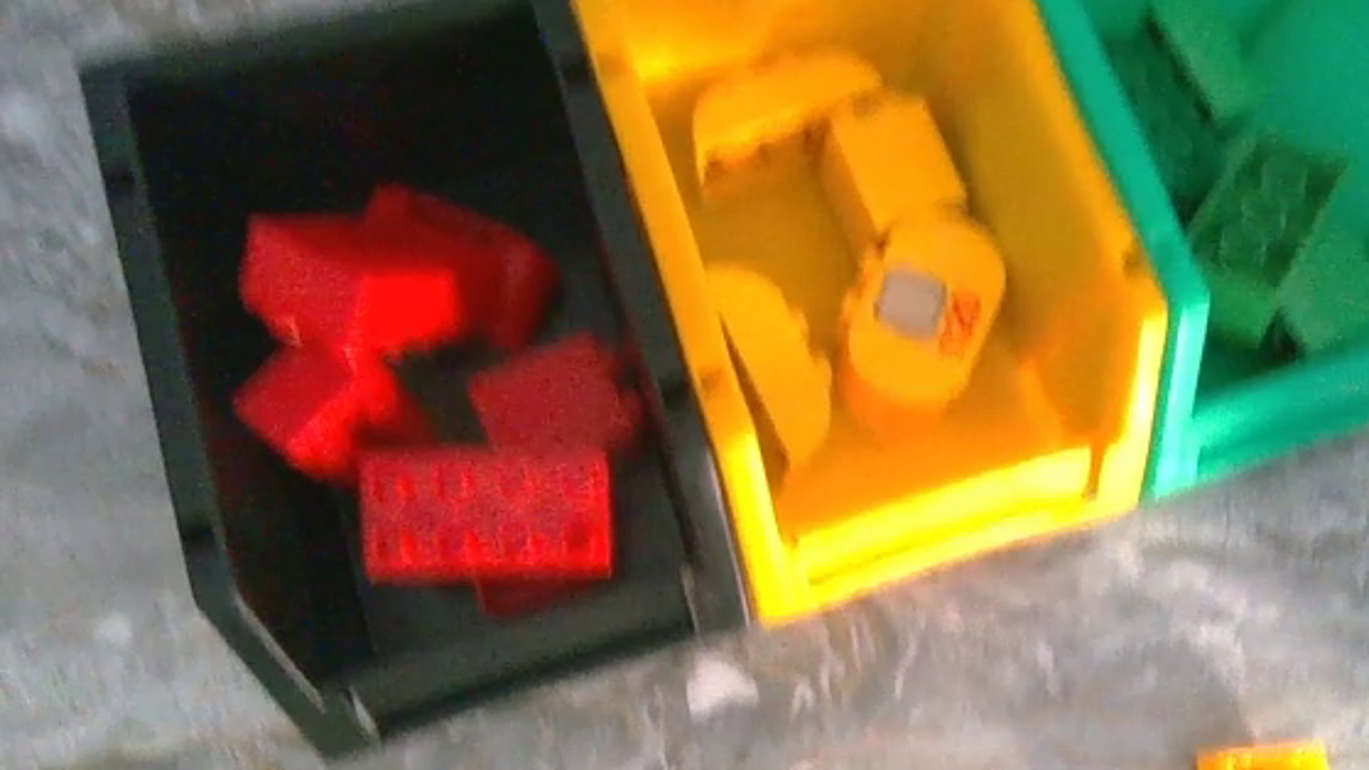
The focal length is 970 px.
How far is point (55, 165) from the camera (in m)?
0.306
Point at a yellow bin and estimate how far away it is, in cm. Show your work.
Position in the image: (967, 484)
Edge pixels: (668, 290), (1098, 161)
Apparent span = √((1098 - 668)² + (290 - 161)²) = 449 px
Real span ≈ 11.9 cm
Depth = focal length × real span / apparent span = 970 × 11.9 / 449 = 25.7 cm
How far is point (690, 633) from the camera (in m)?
0.267
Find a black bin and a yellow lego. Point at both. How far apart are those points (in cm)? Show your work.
Black bin: pixel (460, 94), depth ≈ 27.2 cm
Yellow lego: pixel (788, 376), depth ≈ 27.9 cm
Gap in the image plane ≈ 12.3 cm
Depth gap = 27.9 - 27.2 = 0.7 cm
Straight-line distance = √(gap in the image plane² + depth gap²) = √(12.3² + 0.7²) = 12.3 cm
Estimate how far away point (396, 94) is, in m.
0.264
